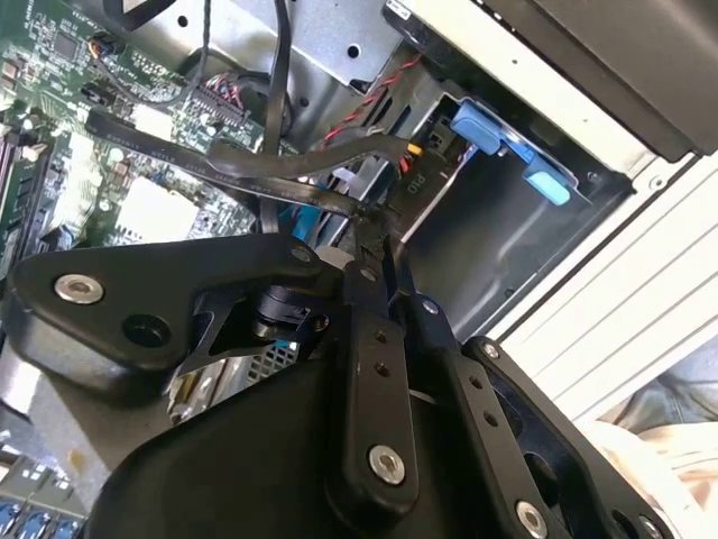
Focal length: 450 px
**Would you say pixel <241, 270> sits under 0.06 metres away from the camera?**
Nope.

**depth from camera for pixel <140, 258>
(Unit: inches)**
Around 3.2 inches.

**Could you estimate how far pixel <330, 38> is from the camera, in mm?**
Around 179 millimetres.

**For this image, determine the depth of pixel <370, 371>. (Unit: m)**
Around 0.081 metres.

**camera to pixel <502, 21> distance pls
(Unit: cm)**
Around 11.5 centimetres.

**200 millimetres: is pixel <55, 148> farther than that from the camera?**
Yep.

